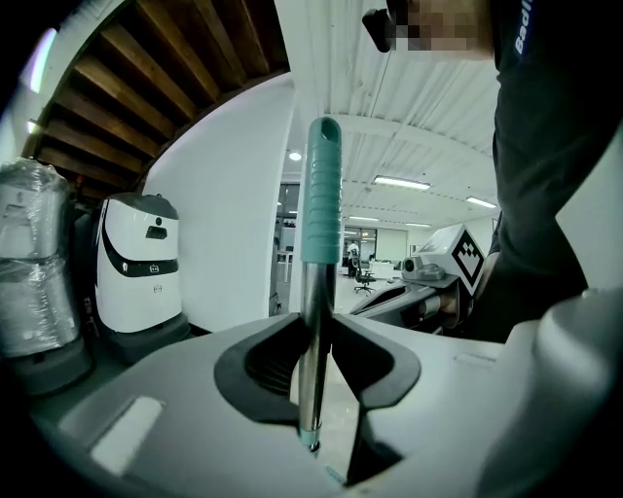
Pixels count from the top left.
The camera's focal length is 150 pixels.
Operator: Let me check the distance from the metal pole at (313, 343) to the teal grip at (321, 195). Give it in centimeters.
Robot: 9.7 centimeters.
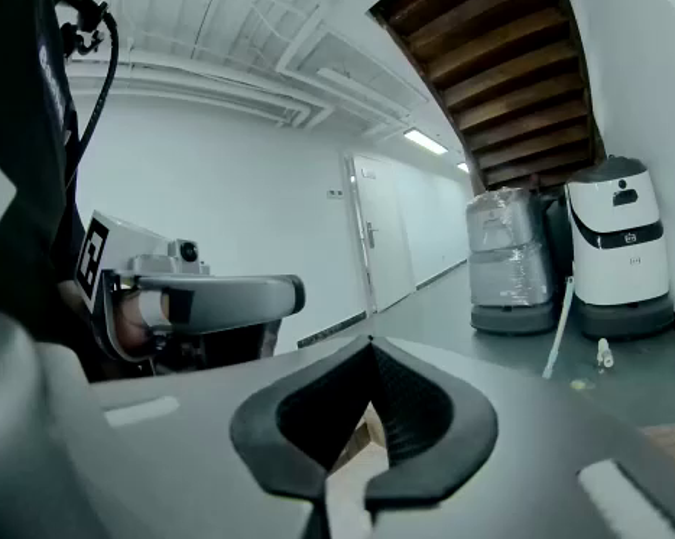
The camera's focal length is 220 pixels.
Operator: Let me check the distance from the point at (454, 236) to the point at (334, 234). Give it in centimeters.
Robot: 317.0 centimeters.
